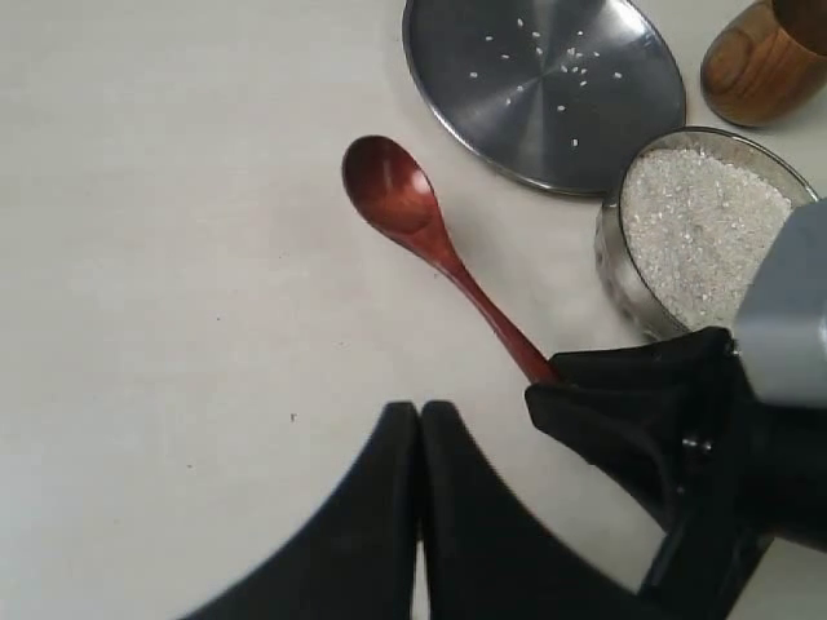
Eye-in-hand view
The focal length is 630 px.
Query: Which side of the fingers is the bowl at (624, 283) on, and how far over in inches?
Result: Right 4.2 in.
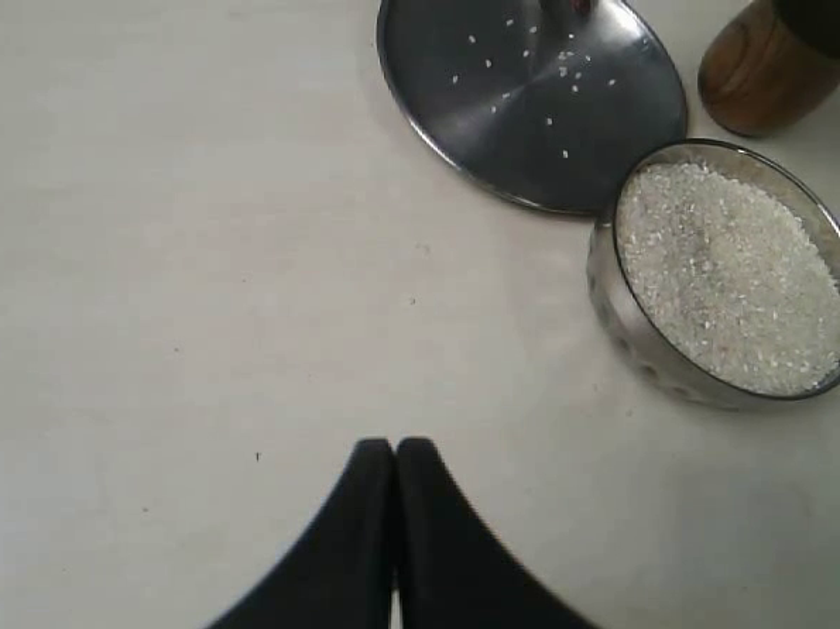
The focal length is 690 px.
Query: Which side of the fingers is the bowl at (621, 313) on, and how far over in inches?
Result: Right 4.2 in.
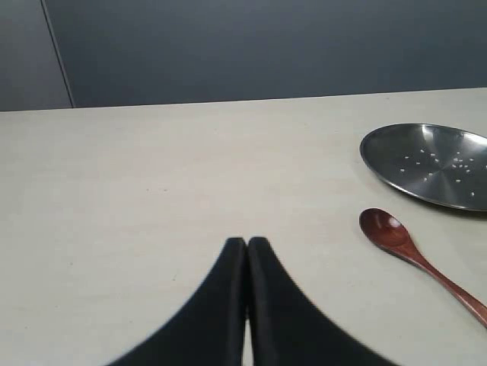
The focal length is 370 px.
Query: Which side of the fingers is the plate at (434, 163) on, and how far over in inches?
Result: Right 9.7 in.
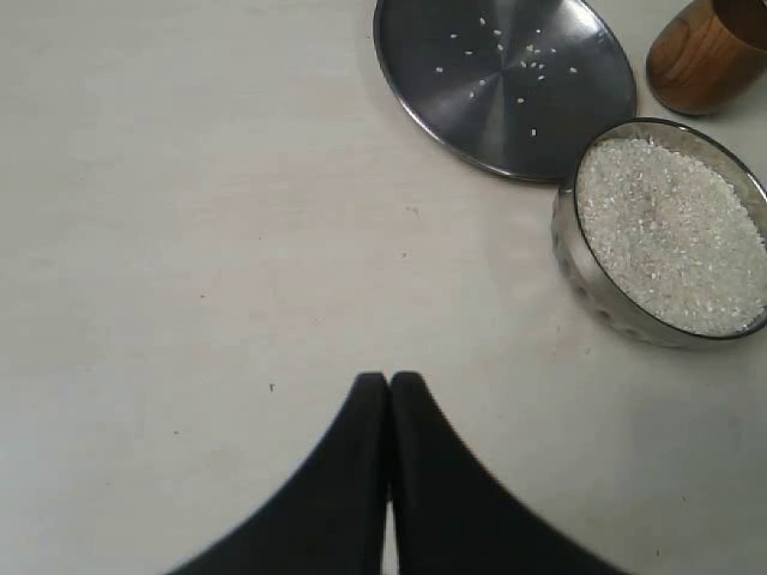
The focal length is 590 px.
Query: Which side of the fingers is the bowl at (601, 294) on, and how far over in inches?
Result: Right 4.6 in.
